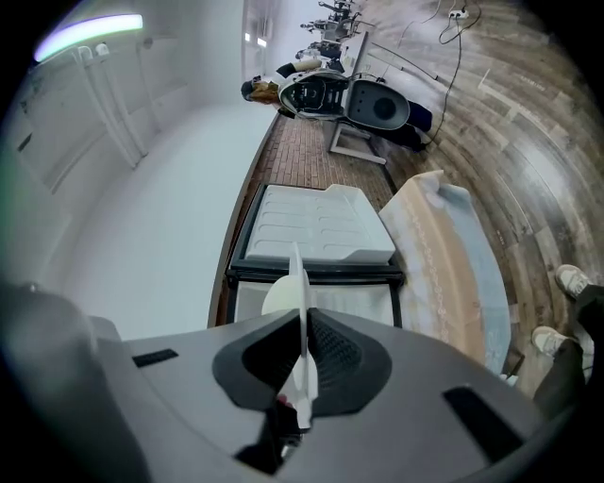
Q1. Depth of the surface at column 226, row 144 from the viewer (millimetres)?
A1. 1056 millimetres or so.

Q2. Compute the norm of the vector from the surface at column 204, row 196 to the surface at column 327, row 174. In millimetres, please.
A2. Roughly 1044 millimetres in a straight line.

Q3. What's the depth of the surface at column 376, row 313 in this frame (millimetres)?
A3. Depth: 382 millimetres.

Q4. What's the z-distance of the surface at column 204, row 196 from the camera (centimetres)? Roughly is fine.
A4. Estimated at 78 centimetres.

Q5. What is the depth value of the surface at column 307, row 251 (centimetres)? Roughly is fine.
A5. It's 38 centimetres away.

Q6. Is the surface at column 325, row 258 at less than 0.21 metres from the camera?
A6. No

